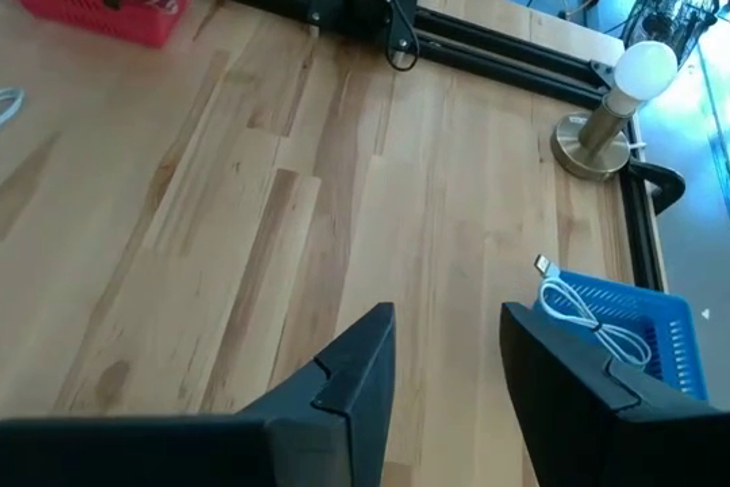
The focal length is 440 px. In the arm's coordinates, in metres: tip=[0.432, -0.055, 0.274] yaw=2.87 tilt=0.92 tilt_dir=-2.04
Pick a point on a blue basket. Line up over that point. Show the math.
Blue basket: at (645, 311)
Spot straight below the gripper: (336, 444)
Error right in the image ≈ 0.298 m
Error up in the image ≈ 0.128 m
Image right, in the arm's axes = (cos(yaw), sin(yaw)) = (cos(2.87), sin(2.87)) = (-0.963, 0.268)
Image up, in the arm's axes = (-sin(yaw), cos(yaw)) = (-0.268, -0.963)
Move = error right × image right + error up × image up = 0.298 × (-0.963, 0.268) + 0.128 × (-0.268, -0.963) = (-0.321, -0.043) m
Goal = tip + move = (0.432, -0.055) + (-0.321, -0.043) = (0.111, -0.098) m
Distance to move = √((-0.321)² + (-0.043)²) = 0.324 m
Lined up before the move (within 0.02 m)? 0.324 ≥ 0.02, so no
